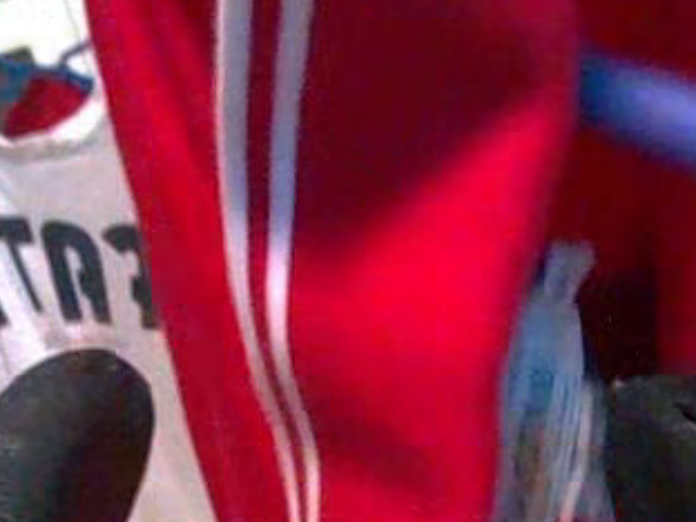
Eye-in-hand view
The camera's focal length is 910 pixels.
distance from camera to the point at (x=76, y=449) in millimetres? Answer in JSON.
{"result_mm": 77}

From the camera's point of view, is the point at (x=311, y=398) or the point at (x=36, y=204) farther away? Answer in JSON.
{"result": "point at (x=36, y=204)"}

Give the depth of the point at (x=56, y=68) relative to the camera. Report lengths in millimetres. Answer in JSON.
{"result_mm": 709}

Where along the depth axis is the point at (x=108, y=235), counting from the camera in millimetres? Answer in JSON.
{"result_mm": 711}

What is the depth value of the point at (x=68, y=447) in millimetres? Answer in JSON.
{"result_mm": 77}

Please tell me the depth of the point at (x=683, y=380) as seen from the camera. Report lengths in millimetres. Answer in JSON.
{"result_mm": 95}

